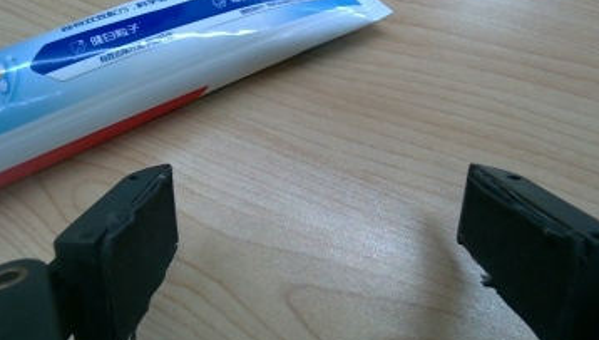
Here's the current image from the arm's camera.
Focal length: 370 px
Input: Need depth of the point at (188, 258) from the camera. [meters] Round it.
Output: About 0.11 m
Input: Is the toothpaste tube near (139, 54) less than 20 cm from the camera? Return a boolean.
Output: True
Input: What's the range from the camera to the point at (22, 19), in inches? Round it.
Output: About 6 in
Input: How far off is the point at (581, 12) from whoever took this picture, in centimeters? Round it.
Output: About 15 cm
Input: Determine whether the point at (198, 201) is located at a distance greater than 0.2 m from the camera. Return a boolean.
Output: False
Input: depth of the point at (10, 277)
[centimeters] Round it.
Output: About 6 cm
